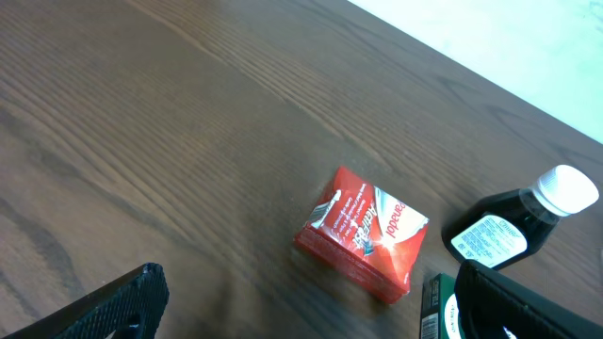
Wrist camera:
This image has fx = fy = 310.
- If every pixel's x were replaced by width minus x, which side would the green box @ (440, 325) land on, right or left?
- left
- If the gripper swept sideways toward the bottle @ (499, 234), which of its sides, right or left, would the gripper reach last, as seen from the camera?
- right
